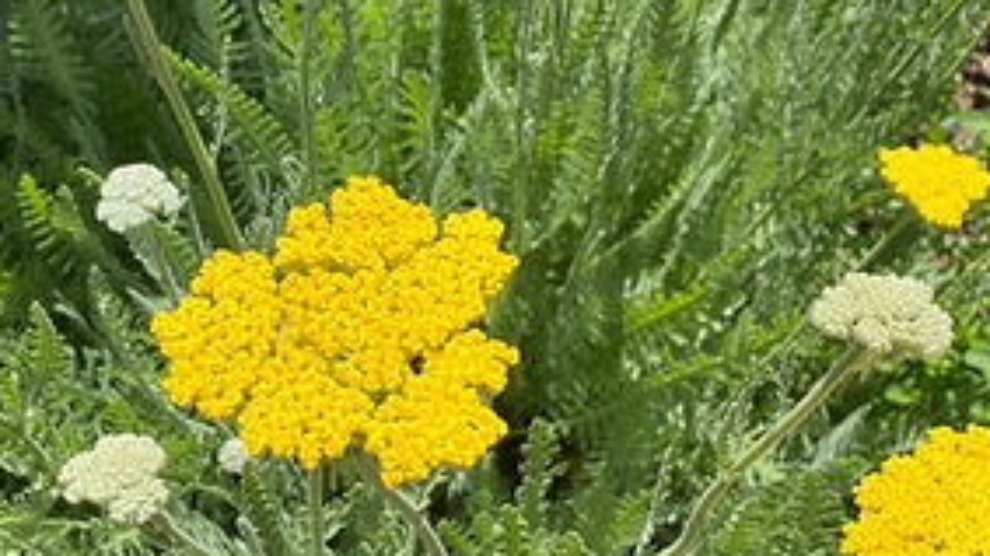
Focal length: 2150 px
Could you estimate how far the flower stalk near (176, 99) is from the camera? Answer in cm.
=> ~66.1 cm
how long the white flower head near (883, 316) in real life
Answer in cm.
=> ~4.0 cm
